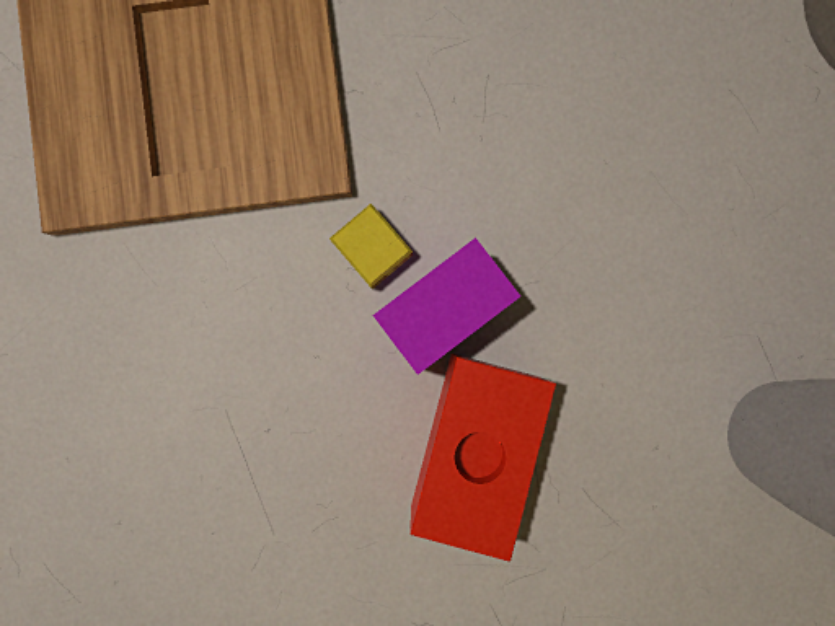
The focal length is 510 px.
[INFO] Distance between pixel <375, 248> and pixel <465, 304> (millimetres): 55
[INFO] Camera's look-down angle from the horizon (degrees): 88
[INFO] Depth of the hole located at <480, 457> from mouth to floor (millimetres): 9
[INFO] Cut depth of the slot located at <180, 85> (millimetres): 6
